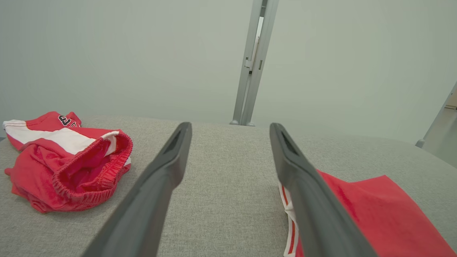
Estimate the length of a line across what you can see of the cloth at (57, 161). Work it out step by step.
Real size ~ 14.6 cm
Edge pixels: (14, 163), (129, 158)
Size in pixels = sqrt((129 - 14)**2 + (163 - 158)**2) = 115 px
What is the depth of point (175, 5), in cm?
63.8
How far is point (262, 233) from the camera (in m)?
0.237
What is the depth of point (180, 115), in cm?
80.4
